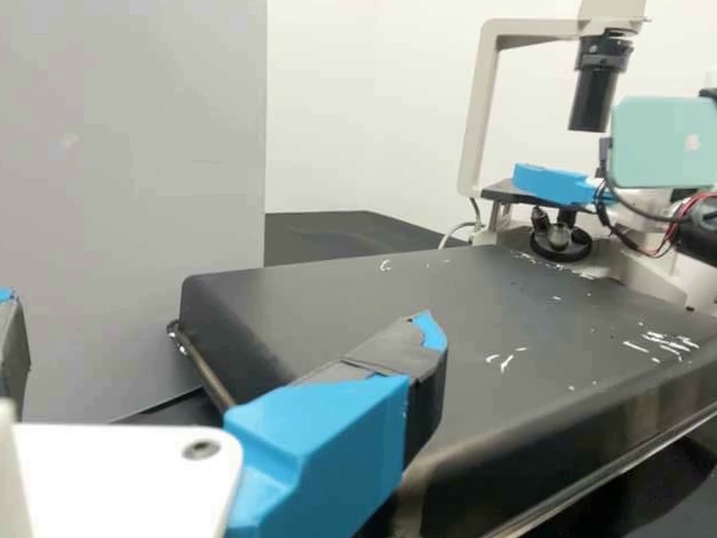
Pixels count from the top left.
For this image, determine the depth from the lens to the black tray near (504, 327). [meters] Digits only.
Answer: 0.359
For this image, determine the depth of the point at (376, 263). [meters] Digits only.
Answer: 0.478
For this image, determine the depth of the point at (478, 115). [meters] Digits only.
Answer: 0.678
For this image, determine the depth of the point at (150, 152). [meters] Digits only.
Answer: 0.381
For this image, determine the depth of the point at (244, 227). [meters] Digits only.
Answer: 0.455
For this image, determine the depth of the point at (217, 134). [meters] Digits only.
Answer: 0.417
